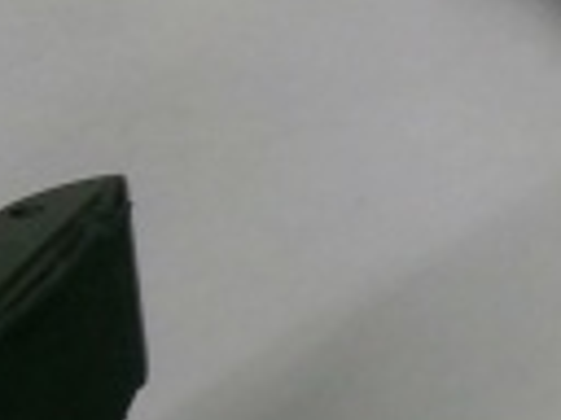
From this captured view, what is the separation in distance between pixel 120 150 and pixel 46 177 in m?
0.01

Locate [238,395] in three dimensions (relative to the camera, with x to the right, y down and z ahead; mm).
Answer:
(-5, 26, 139)

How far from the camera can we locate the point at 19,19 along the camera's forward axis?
0.551ft

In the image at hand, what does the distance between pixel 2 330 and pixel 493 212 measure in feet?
0.30

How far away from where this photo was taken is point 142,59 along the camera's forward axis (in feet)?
0.54

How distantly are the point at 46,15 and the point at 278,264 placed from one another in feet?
0.20

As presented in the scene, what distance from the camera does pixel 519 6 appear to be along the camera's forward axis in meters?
0.17

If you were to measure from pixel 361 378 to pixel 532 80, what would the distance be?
5.9 centimetres

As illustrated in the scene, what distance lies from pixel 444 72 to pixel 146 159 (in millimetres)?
51

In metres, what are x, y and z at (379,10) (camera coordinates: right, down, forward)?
(0.018, -0.035, 0.166)

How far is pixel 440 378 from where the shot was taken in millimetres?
139

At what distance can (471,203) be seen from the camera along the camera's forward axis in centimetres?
14.9

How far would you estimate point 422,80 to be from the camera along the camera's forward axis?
0.16 meters

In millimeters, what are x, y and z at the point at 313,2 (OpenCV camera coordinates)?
(6, -37, 167)

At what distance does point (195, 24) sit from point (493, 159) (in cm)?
5.6

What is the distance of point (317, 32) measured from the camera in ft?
0.54

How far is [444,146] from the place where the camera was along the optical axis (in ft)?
0.51

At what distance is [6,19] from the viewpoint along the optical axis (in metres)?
0.17
